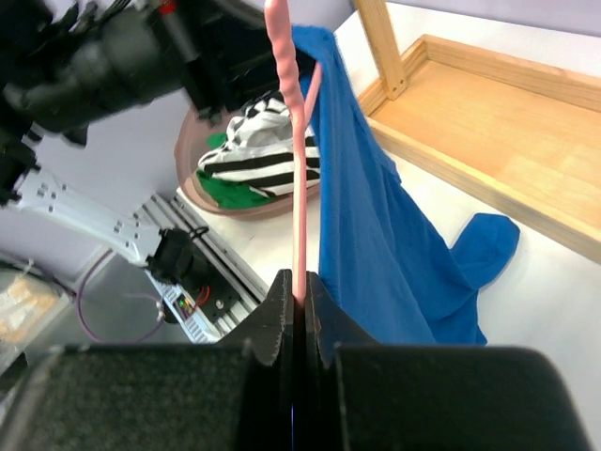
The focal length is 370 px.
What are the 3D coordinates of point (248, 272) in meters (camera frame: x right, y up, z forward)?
(-0.103, -0.080, 0.682)

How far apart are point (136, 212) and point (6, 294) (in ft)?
1.051

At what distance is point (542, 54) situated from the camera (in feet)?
2.172

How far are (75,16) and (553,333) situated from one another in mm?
578

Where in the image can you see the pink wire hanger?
(298, 207)

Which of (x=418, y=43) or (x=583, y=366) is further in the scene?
(x=418, y=43)

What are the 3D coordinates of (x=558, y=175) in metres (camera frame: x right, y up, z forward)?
(0.378, 0.081, 0.541)

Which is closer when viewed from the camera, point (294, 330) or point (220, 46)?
point (294, 330)

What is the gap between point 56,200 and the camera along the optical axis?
1.599 ft

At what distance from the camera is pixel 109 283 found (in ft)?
2.673

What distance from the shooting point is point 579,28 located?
651 mm

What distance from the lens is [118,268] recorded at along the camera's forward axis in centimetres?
82.6

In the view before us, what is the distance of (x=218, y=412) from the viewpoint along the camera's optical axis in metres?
0.031

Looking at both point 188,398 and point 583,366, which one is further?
point 583,366

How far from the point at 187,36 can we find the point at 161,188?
2.482 feet

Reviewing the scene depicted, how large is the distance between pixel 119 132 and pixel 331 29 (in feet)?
1.965

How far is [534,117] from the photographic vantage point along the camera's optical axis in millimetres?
599

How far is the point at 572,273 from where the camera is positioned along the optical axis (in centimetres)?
47.7
